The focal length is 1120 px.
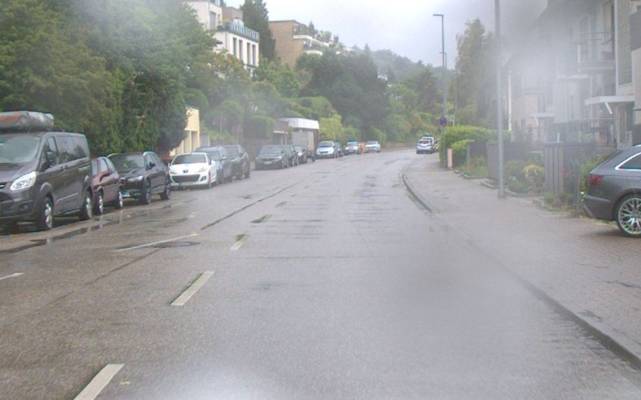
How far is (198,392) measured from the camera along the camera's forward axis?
295 inches

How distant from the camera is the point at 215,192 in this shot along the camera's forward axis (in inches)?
1859

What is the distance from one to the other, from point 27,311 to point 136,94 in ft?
122

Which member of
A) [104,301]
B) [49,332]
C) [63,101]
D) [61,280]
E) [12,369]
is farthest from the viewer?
[63,101]

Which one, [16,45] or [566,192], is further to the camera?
[16,45]

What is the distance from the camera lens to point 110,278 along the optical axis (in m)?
14.1

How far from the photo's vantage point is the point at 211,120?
78916 mm

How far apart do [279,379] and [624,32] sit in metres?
28.0

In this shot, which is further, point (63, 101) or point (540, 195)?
point (63, 101)

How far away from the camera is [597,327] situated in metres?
9.89

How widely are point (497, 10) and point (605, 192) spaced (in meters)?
13.8

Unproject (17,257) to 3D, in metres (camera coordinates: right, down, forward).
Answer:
(-5.80, 1.04, 21.69)

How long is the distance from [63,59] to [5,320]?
82.2ft

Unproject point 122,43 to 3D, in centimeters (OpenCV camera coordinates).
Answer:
(-722, -546, 4080)

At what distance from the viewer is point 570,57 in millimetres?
39707

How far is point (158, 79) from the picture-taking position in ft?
159

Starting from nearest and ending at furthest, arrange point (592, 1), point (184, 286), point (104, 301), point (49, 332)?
point (49, 332) → point (104, 301) → point (184, 286) → point (592, 1)

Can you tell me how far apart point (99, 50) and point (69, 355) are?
3069cm

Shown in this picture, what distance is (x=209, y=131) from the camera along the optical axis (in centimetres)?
7898

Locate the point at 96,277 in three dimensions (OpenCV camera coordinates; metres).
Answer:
(-2.87, 0.94, 14.51)

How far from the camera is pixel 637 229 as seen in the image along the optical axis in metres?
17.0

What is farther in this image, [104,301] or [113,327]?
[104,301]

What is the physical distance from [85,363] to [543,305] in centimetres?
520
